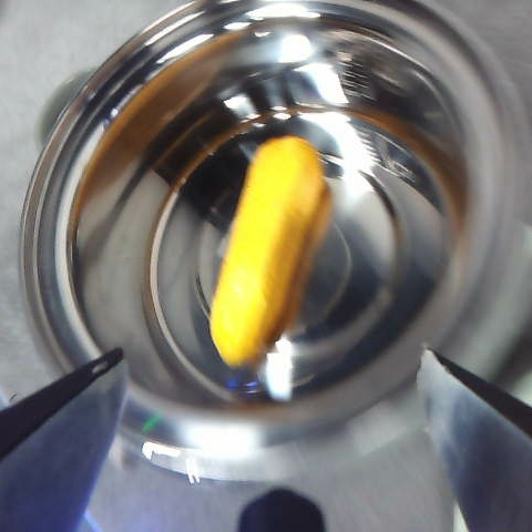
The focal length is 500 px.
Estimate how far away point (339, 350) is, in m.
0.31
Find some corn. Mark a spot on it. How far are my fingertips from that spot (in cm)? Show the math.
Where the fingertips would meet: at (273, 360), depth ~ 13.4 cm
Corn: at (283, 211), depth ~ 27.5 cm
Ahead = object depth - fingertip depth = 27.5 - 13.4 = 14.1 cm
Right of the fingertips ~ 0.5 cm
Down from the fingertips ~ -5.5 cm
Distance = sqrt(ahead**2 + right**2 + down**2) = sqrt(14.1**2 + 0.5**2 + (-5.5)**2) = 15.1 cm
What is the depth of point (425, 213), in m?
0.31
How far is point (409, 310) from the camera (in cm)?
30.2
